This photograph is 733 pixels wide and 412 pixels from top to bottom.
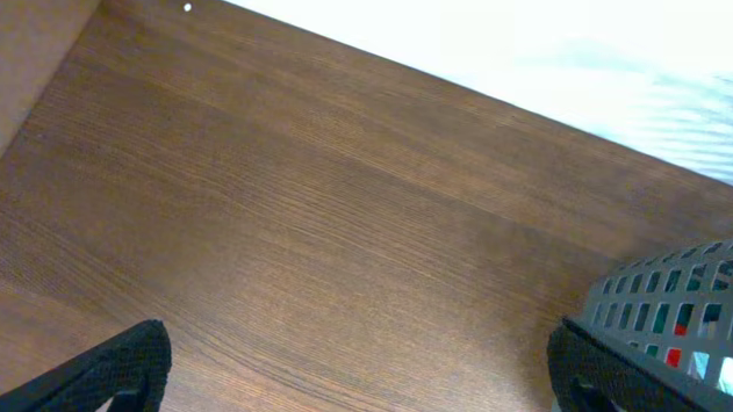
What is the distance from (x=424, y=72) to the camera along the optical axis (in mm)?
501

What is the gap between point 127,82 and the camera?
48.4cm

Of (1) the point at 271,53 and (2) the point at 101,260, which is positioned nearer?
(2) the point at 101,260

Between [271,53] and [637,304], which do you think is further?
[271,53]

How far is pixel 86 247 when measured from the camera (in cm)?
43.6

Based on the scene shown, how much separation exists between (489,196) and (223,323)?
0.348m

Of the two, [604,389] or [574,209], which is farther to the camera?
[574,209]

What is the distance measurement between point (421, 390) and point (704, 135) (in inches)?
16.70

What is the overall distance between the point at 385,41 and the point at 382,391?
41.4cm

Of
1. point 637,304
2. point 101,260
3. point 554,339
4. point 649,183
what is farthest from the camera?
point 649,183

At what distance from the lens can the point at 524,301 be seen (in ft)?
1.447

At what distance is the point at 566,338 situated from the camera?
0.291ft

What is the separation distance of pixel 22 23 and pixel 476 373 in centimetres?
65.6

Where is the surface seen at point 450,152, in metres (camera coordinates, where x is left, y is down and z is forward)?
(-0.106, -0.068, 0.478)

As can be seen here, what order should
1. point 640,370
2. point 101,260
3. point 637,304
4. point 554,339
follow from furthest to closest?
point 101,260, point 637,304, point 554,339, point 640,370

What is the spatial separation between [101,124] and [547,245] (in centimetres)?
57.4

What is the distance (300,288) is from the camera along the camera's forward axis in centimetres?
43.5

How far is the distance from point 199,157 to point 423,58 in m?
0.306

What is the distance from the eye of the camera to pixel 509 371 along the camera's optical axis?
42.3 centimetres

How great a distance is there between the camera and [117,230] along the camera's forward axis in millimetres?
442

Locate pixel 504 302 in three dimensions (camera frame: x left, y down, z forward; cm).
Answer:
(-16.2, 11.3, 44.0)

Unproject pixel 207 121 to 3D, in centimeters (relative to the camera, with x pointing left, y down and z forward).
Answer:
(20.1, -10.7, 47.6)

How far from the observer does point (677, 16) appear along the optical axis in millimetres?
300
